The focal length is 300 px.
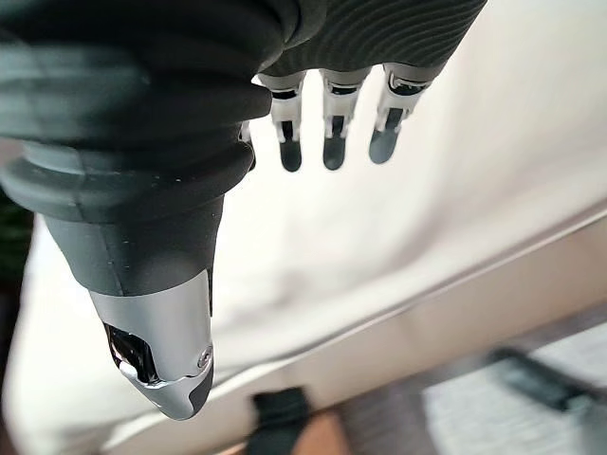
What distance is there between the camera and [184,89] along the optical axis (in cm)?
4.5

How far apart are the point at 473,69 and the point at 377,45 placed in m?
0.225

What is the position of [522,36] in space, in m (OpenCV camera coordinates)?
(0.190, -0.169, 0.243)

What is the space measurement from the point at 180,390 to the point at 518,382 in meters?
0.624

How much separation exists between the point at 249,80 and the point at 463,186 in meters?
0.284

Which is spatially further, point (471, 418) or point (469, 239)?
point (471, 418)

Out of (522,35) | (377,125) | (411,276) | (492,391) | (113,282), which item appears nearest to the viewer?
(113,282)

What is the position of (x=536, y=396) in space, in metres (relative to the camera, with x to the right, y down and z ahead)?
(0.406, 0.255, 0.491)

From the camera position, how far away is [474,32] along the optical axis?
25.6 centimetres

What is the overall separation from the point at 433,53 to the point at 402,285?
31.0 centimetres

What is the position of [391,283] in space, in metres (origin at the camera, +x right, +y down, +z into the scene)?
(0.124, 0.051, 0.366)

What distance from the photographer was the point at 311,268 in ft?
1.130

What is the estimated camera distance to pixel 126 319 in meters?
0.065

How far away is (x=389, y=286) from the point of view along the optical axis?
1.209 feet

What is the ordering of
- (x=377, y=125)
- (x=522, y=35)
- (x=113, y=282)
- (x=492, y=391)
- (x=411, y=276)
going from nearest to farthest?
1. (x=113, y=282)
2. (x=377, y=125)
3. (x=522, y=35)
4. (x=411, y=276)
5. (x=492, y=391)

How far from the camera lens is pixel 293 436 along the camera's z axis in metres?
0.461

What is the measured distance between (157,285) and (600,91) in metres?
0.356

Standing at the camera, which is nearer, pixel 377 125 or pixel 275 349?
pixel 377 125

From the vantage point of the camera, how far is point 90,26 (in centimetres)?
3.7

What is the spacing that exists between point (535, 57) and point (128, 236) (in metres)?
0.332

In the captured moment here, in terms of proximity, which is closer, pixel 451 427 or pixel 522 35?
pixel 522 35

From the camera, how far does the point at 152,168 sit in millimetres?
50

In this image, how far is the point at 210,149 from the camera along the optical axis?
5.7 centimetres
